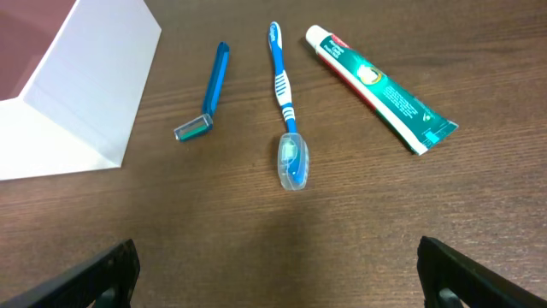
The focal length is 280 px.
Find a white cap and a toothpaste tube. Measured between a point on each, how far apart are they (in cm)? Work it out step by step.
White cap: at (316, 34), depth: about 24.3 cm
Toothpaste tube: at (422, 127), depth: about 19.1 cm
Offset in the image plane: about 10.8 cm
Depth offset = 24.3 - 19.1 = 5.2 cm
Distance = sqrt(offset in the image plane^2 + depth offset^2) = sqrt(10.8^2 + 5.2^2) = 12.0 cm
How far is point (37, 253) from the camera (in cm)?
21.7
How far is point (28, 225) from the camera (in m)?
0.23
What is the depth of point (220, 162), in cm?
22.4
